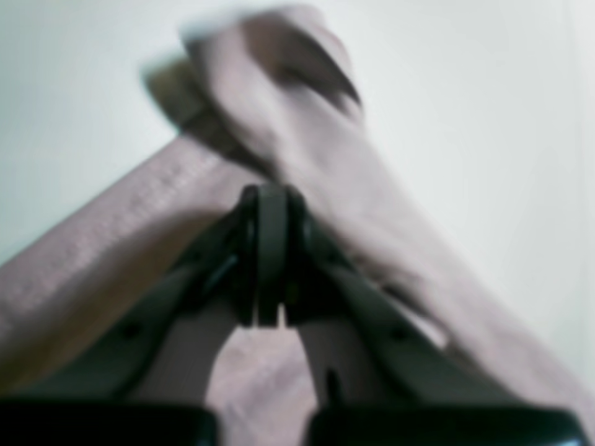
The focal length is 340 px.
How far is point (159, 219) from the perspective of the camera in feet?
0.405

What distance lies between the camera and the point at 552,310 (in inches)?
11.77

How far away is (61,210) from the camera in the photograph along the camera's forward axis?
0.349 ft

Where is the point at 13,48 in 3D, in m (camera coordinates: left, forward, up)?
(0.088, 0.095, 0.054)

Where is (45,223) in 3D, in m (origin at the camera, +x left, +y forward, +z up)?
(0.084, 0.104, 0.000)

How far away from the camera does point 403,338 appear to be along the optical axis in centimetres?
6.5

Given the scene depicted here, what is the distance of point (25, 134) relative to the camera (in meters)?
0.098

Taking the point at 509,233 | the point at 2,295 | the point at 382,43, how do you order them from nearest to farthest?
the point at 2,295 → the point at 382,43 → the point at 509,233

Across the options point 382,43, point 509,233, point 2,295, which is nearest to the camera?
point 2,295

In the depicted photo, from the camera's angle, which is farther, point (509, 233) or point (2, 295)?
point (509, 233)

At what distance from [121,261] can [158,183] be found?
0.032m

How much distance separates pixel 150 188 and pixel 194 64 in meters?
0.052

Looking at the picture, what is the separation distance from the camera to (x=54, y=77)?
10.2 cm

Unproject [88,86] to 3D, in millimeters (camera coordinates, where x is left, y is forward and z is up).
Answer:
(71, 107, 46)

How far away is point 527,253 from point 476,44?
0.157m

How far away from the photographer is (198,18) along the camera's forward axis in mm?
130

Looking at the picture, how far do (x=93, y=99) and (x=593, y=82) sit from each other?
0.386 metres

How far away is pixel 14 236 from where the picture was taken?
9.9cm

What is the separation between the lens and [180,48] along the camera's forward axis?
12.5 cm

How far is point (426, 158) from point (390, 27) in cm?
7.4

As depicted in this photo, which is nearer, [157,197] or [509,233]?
[157,197]

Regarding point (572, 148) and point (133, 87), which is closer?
point (133, 87)

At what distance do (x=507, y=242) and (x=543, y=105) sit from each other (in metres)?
0.107
